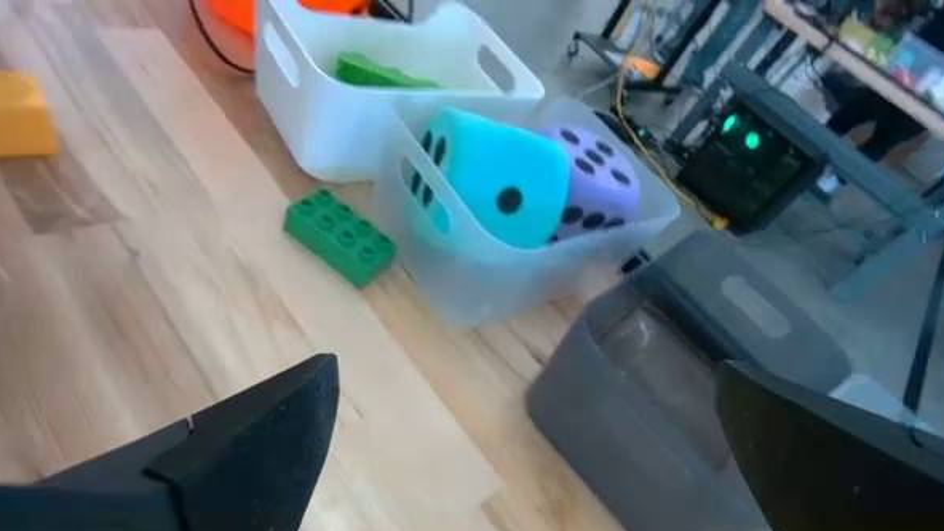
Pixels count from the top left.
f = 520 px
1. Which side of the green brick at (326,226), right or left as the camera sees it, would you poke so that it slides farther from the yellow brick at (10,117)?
left
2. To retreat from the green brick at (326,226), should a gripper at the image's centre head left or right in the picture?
right
